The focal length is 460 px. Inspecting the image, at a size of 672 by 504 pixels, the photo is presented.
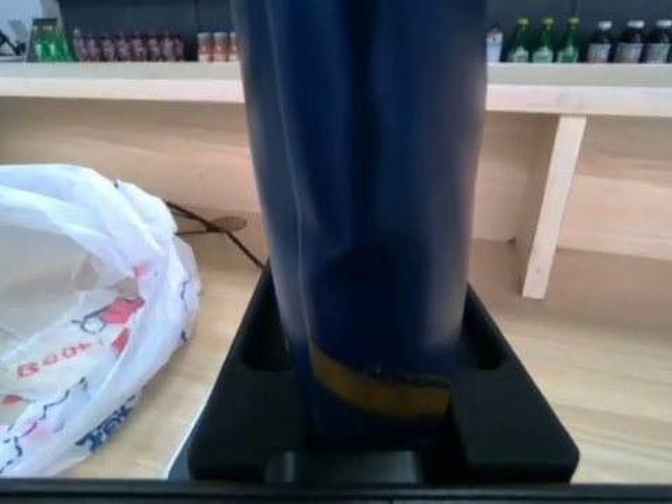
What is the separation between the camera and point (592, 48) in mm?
1474

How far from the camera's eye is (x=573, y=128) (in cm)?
32.5

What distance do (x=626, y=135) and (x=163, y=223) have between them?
39.6cm

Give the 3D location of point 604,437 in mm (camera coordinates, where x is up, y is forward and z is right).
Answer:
(-110, 274, 159)

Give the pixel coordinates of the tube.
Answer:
[366,182]

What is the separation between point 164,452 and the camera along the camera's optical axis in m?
0.267

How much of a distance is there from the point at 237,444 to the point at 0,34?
4.505 m

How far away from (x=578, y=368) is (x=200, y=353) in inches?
10.73

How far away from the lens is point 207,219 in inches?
22.08

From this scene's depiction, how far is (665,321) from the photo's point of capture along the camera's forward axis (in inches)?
14.28

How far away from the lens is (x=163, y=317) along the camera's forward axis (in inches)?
12.34

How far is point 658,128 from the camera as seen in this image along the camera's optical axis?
1.245ft

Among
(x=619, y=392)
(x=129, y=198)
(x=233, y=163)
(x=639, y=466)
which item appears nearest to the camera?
(x=639, y=466)

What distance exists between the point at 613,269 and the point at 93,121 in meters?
0.610

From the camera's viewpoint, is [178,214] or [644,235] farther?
[178,214]

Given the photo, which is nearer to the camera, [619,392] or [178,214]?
[619,392]

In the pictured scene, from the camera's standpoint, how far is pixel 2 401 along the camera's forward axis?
302mm

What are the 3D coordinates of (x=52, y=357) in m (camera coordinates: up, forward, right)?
(-0.080, 0.340, -0.215)
